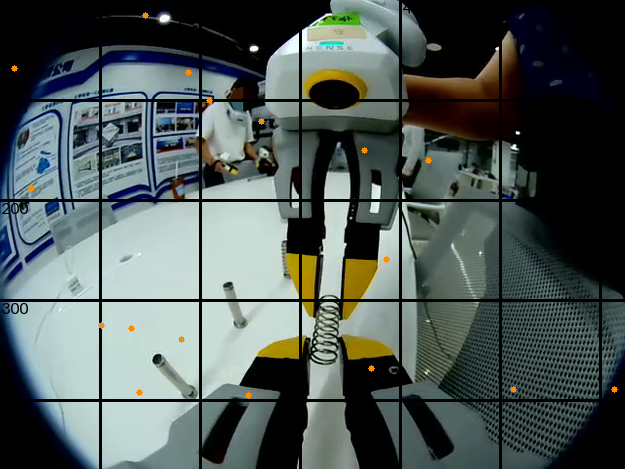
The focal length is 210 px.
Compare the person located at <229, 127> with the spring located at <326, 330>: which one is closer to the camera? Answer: The spring.
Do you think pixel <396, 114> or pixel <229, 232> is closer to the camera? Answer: Pixel <396, 114>.
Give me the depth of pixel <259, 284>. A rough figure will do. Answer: 29 cm.
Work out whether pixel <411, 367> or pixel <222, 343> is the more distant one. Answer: Pixel <222, 343>.
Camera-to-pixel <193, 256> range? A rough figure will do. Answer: 36 cm.
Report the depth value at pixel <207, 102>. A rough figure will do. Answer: 200 cm.
